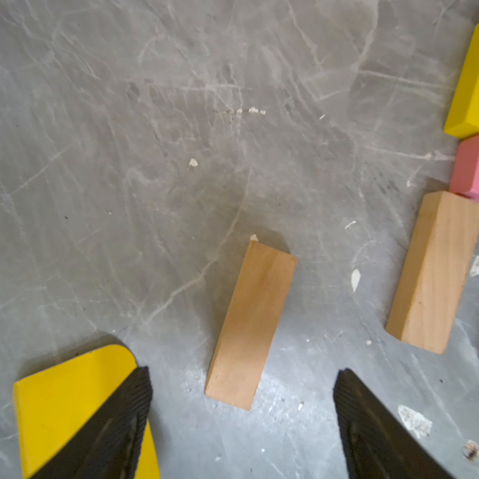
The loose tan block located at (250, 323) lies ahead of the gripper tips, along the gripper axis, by 1.4 in.
